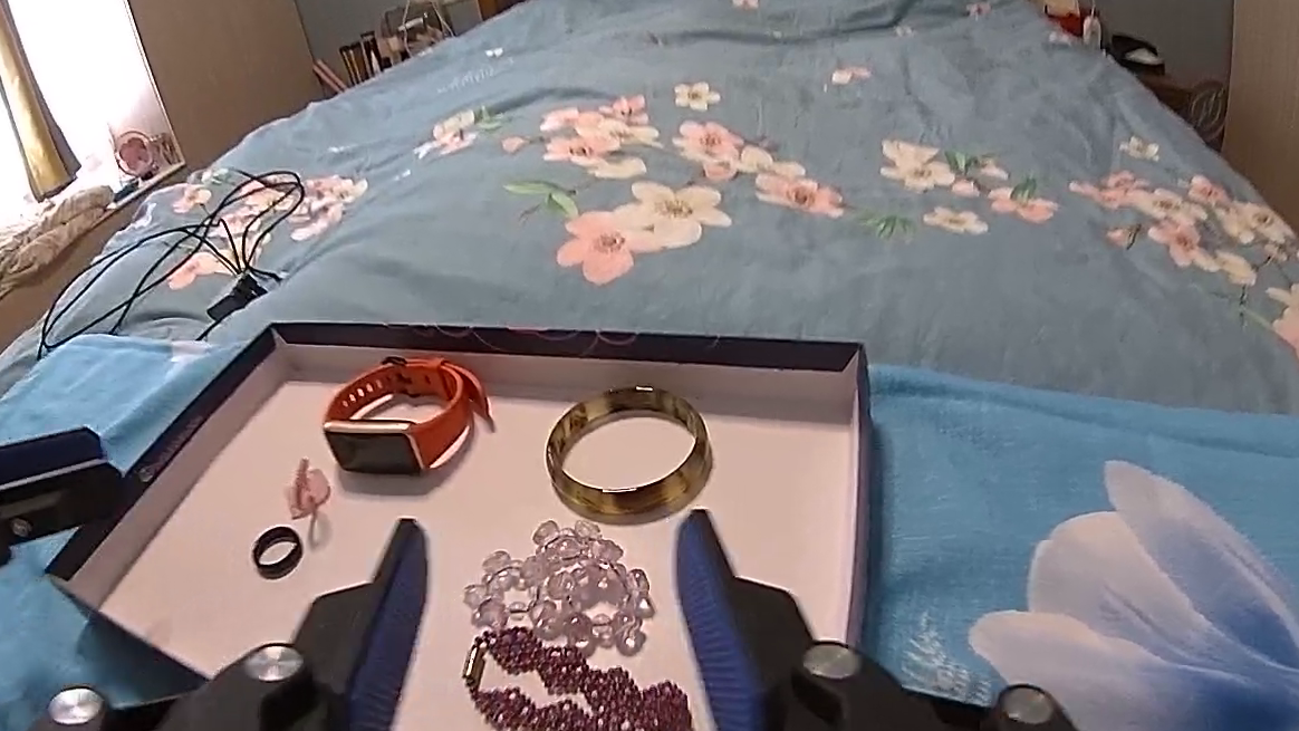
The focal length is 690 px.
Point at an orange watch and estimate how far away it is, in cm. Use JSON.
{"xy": [374, 448], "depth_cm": 27.4}
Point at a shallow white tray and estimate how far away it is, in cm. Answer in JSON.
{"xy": [169, 573], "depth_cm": 25.9}
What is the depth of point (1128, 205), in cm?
49.0
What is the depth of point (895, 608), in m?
0.18
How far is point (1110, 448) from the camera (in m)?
0.20
